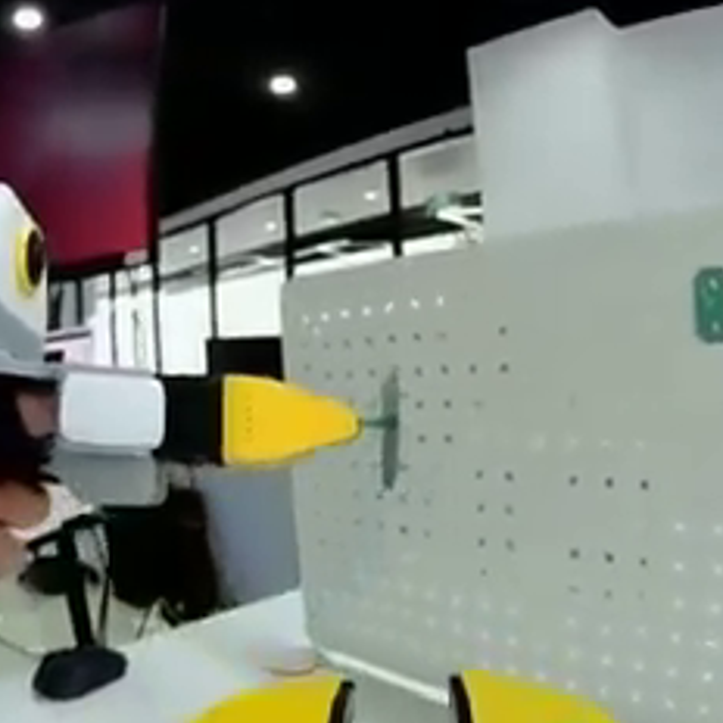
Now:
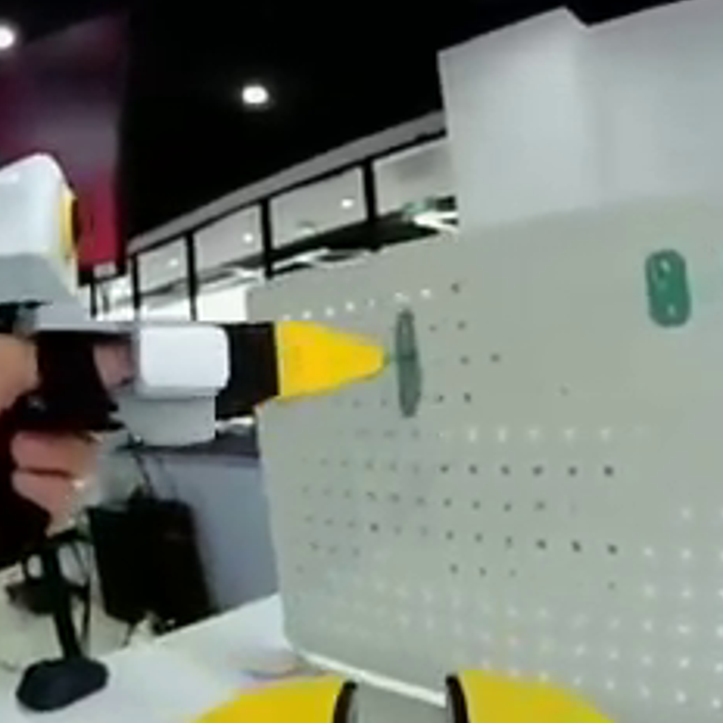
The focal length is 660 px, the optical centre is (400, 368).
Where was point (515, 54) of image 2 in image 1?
[543, 55]
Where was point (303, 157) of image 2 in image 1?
[329, 148]
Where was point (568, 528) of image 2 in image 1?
[598, 539]
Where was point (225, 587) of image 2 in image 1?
[237, 582]
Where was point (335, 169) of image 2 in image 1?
[359, 161]
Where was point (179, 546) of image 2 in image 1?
[195, 536]
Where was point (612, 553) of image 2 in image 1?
[642, 565]
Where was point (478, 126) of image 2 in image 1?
[504, 125]
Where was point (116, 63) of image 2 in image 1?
[150, 49]
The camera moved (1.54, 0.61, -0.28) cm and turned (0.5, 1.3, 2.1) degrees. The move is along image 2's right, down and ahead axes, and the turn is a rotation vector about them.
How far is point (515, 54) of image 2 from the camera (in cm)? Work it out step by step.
Match in image 1: (543, 55)
Lens distortion: too large to triangulate
Depth ≈ 276.7 cm
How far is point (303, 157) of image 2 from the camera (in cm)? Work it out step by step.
Match in image 1: (329, 148)
Lens distortion: too large to triangulate
Depth ≈ 457.3 cm
